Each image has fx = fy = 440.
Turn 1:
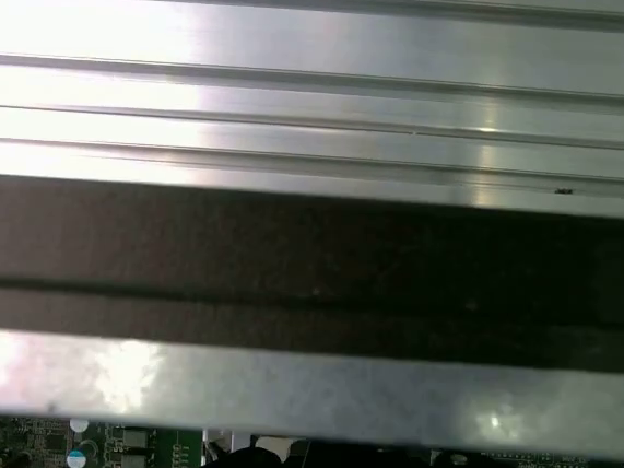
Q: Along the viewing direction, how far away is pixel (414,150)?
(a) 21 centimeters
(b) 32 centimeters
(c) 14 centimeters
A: (a)
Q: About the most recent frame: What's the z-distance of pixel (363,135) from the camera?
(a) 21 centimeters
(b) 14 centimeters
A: (a)
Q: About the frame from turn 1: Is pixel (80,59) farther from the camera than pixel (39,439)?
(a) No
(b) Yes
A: (b)
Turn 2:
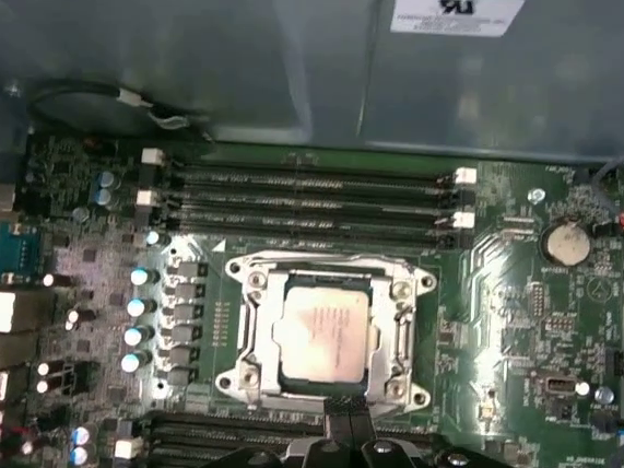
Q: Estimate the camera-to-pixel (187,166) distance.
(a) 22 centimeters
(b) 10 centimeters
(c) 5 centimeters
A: (a)
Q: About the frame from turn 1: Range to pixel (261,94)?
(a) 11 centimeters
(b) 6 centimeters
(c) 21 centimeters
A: (c)
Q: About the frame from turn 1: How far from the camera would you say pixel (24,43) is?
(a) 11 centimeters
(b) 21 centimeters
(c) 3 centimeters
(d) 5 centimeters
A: (b)
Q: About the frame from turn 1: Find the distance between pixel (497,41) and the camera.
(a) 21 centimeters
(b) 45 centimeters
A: (a)
